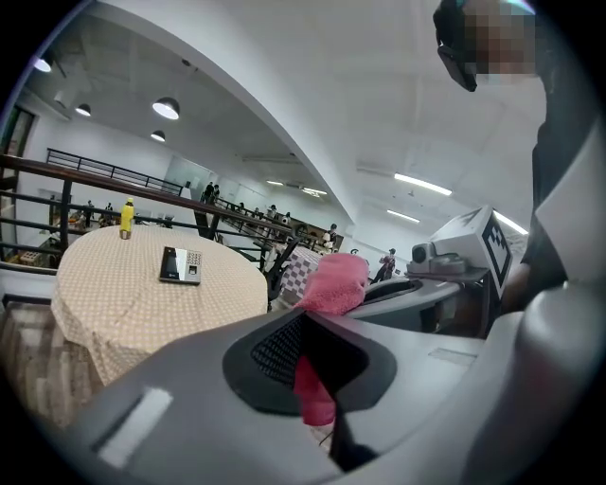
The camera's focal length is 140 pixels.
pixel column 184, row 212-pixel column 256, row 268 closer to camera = pixel column 256, row 268
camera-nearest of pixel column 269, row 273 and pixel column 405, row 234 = pixel column 269, row 273
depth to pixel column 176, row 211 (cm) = 478
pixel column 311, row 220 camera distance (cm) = 660
